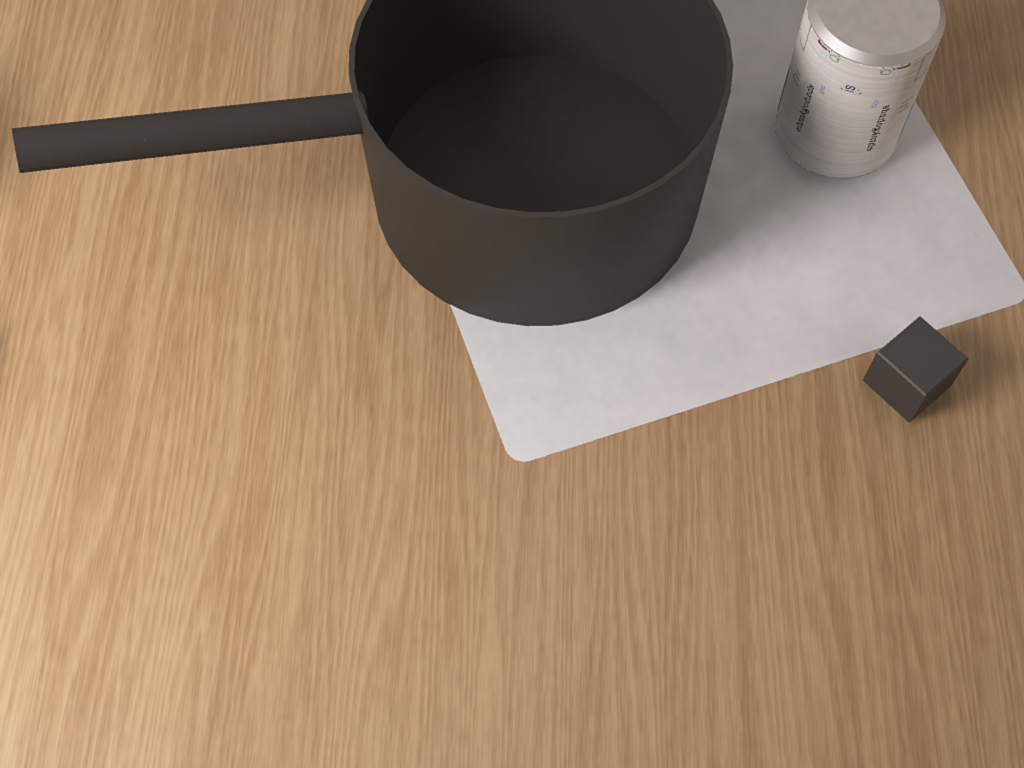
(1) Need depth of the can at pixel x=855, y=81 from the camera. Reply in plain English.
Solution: The z-distance from the camera to the can at pixel x=855, y=81 is 731 mm.
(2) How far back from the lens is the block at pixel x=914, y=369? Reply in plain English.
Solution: Relative to the camera, the block at pixel x=914, y=369 sits at a depth of 717 mm.
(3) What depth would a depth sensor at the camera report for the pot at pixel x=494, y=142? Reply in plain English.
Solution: The pot at pixel x=494, y=142 has a depth from the camera of 819 mm.
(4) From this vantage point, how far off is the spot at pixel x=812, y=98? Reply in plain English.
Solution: The spot at pixel x=812, y=98 is at a depth of 761 mm.
